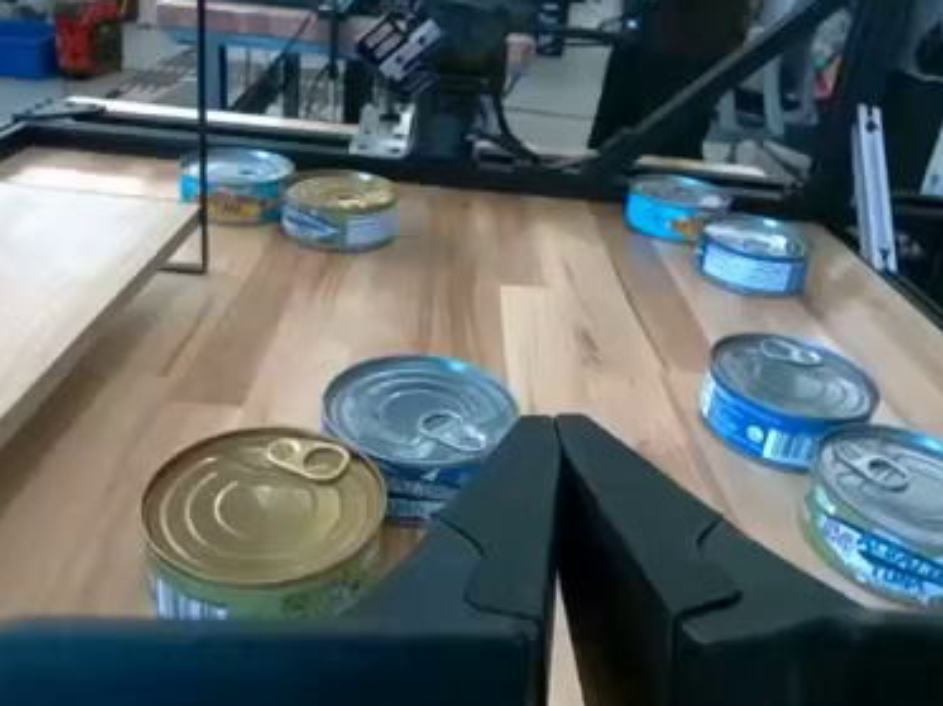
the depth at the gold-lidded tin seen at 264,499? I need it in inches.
11.7 inches

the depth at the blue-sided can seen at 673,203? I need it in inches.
26.6 inches

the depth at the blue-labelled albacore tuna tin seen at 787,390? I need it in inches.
16.2 inches

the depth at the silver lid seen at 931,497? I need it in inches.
13.4 inches

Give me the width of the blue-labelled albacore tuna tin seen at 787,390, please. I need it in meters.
0.071 meters

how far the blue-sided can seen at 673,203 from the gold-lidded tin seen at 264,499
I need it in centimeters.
47.2 centimeters

